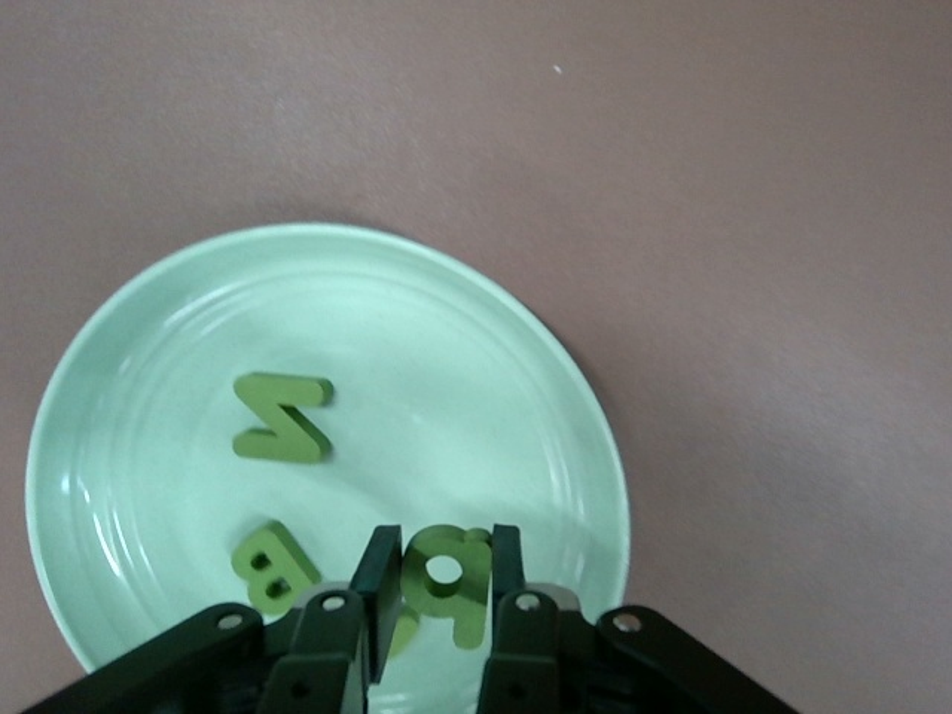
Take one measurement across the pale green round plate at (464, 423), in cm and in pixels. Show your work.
True size ≈ 18.5 cm
Edge pixels: (29, 463), (599, 405)
Size in the image = √((599 − 29)² + (463 − 405)²) = 573 px
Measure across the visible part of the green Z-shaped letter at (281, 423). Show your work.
True size ≈ 3.0 cm
Edge pixels: (281, 460), (283, 375)
Size in the image = √((283 − 281)² + (460 − 375)²) = 85 px
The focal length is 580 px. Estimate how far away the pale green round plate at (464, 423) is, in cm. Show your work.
Depth = focal length × true size ÷ size in the image = 580 × 18.5 ÷ 573 = 18.7 cm
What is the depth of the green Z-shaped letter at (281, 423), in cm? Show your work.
Depth = focal length × true size ÷ size in the image = 580 × 3.0 ÷ 85 = 20.5 cm
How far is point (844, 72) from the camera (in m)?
0.184
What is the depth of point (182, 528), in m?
0.213
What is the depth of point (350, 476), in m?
0.207
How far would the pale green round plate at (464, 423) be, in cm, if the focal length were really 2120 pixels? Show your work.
Depth = focal length × true size ÷ size in the image = 2120 × 18.5 ÷ 573 = 68.4 cm
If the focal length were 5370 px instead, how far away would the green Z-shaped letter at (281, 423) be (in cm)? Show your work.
Depth = focal length × true size ÷ size in the image = 5370 × 3.0 ÷ 85 = 189.5 cm
